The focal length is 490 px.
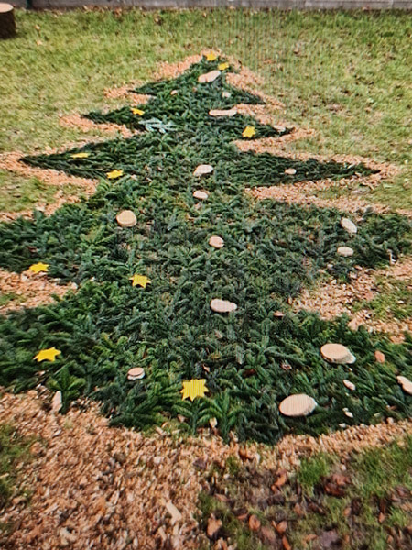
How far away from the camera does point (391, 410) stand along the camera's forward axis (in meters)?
2.07

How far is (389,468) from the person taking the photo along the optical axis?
6.13ft

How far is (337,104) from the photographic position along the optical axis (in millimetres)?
4426

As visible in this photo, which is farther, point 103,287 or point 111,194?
point 111,194

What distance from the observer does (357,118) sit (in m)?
4.23

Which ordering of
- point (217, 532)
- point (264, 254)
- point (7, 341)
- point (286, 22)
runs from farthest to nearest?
point (286, 22) → point (264, 254) → point (7, 341) → point (217, 532)

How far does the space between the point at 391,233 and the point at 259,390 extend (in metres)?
1.52

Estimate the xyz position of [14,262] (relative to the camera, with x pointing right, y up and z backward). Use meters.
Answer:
(-1.06, 0.07, -2.70)

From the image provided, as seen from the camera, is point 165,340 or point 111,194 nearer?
point 165,340

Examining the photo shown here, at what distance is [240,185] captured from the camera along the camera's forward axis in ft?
11.2

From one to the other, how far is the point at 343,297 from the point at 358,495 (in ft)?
3.64

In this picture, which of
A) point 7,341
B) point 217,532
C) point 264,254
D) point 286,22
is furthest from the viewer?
point 286,22

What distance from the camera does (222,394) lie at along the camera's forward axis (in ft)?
6.87

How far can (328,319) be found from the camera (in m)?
2.49

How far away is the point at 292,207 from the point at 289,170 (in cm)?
49

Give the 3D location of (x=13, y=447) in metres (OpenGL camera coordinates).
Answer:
(-0.74, -0.66, -1.88)

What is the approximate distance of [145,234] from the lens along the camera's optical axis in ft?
9.80

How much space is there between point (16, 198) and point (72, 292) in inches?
41.4

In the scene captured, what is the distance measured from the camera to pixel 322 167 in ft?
11.9

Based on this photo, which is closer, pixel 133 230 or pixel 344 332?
pixel 344 332

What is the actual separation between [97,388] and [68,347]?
262 millimetres

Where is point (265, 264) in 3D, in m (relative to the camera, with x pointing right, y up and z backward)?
(0.34, 0.06, -2.77)

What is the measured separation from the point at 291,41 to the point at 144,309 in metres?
4.29
